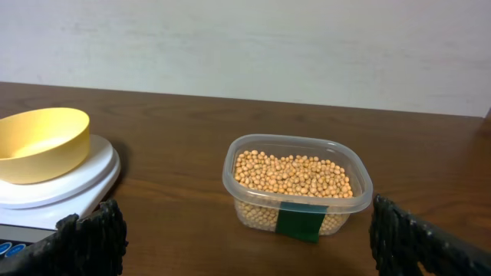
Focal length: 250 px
The green tape strip is located 19.5 cm from the end effector's fingertips.
From the end effector fingertips to the scale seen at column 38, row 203 it is 28.9 cm.
The side of the gripper that the pale-yellow bowl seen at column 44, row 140 is on is the left.
Ignoring sideways offset, the pale-yellow bowl is ahead of the fingertips along the tool axis by 23.6 cm.
